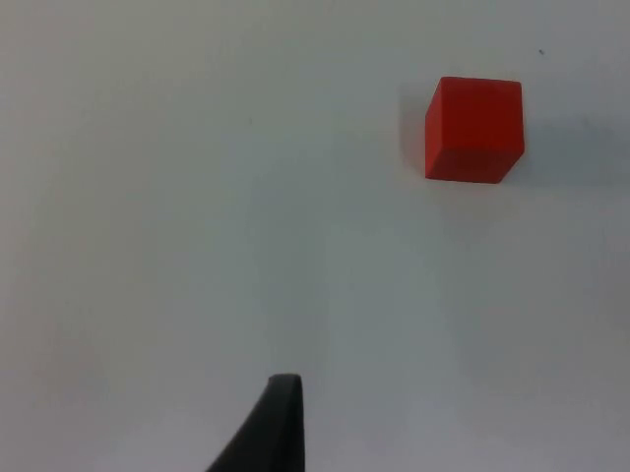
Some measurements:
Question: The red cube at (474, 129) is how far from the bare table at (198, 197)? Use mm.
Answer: About 174 mm apart.

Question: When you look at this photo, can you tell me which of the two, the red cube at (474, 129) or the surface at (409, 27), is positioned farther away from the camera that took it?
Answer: The surface at (409, 27) is farther.

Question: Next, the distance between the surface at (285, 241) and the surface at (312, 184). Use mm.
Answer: Around 43 mm.

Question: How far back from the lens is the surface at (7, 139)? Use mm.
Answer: Its depth is about 391 mm.

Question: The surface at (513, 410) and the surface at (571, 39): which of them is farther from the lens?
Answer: The surface at (571, 39) is the more distant one.

